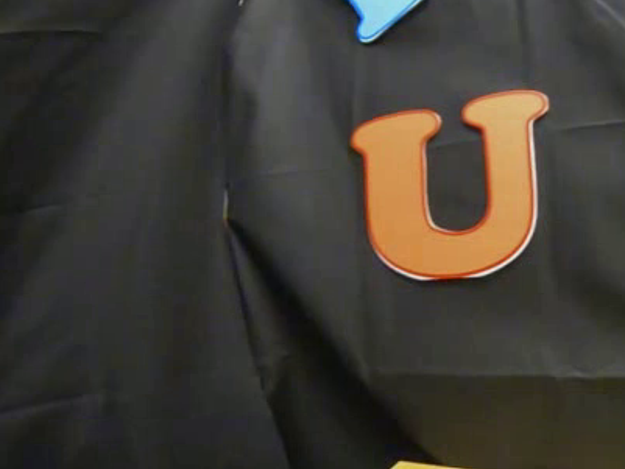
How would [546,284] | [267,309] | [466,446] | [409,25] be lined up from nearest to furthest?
[546,284] → [466,446] → [409,25] → [267,309]

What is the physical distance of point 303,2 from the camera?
34.43 inches

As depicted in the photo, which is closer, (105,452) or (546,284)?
(546,284)

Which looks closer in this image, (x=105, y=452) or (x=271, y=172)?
(x=105, y=452)

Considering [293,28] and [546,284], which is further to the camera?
[293,28]

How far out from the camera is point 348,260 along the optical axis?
2.508 ft

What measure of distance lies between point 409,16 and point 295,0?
10.40 inches

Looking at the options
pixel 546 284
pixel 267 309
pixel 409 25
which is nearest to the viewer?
pixel 546 284

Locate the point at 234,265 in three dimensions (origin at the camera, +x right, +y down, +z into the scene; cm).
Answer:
(-13.4, 5.4, 85.0)

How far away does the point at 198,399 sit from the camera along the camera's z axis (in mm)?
758

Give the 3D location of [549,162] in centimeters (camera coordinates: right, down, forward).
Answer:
(28.9, -11.3, 57.9)

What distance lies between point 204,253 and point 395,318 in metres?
0.34

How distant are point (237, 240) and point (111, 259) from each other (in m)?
0.22

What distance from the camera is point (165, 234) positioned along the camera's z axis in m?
0.79

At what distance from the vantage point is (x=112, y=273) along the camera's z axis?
73.0cm

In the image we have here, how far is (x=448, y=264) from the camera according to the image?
664 mm

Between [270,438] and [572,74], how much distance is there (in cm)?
79.0

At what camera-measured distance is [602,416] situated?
0.51 m

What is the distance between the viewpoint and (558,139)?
0.57m

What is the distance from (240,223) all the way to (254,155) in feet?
0.42

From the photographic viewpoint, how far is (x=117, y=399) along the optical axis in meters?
0.69

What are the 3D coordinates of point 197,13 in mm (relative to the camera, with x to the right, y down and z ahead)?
(-270, -484, 870)

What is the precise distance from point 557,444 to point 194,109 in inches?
33.14
